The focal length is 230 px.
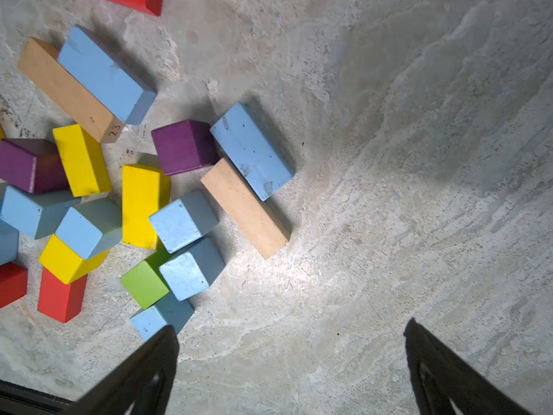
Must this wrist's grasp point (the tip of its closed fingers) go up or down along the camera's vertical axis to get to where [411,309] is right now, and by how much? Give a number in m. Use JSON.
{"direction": "down", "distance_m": 0.028}

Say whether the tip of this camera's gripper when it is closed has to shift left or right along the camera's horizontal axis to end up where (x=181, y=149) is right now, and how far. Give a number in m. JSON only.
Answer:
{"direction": "left", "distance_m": 0.066}

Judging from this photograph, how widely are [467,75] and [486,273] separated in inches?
5.30

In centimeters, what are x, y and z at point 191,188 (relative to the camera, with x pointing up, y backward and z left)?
(1.4, -19.2, 6.8)

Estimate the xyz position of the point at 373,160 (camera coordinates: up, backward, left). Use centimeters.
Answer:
(3.1, -16.6, -7.1)

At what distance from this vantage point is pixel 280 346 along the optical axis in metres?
0.21

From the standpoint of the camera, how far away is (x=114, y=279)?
0.22m

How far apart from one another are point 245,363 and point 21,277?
0.744 ft

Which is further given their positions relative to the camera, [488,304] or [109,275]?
[109,275]

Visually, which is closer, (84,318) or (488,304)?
(488,304)

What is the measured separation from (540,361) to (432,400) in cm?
20.0

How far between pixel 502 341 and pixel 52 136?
1.313 ft

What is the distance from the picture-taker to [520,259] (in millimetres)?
165

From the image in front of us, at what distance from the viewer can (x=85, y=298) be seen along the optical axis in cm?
23.4

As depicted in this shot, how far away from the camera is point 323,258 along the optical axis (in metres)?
0.19

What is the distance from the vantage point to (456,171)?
0.521 feet

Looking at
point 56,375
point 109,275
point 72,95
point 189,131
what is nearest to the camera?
point 189,131

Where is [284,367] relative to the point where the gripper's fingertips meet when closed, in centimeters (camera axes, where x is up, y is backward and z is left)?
(-8.9, -12.3, -0.3)

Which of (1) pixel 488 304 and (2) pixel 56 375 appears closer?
(1) pixel 488 304

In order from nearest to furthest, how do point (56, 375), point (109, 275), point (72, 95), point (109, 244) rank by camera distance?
point (72, 95) → point (109, 244) → point (109, 275) → point (56, 375)

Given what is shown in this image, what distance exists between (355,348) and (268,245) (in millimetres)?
119

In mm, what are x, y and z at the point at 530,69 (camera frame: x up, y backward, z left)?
(81, -139, -160)

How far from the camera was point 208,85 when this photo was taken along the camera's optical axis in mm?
172

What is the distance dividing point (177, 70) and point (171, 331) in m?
0.16

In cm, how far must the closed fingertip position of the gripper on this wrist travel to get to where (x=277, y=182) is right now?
9.6

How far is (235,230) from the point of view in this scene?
194mm

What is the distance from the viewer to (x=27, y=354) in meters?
0.26
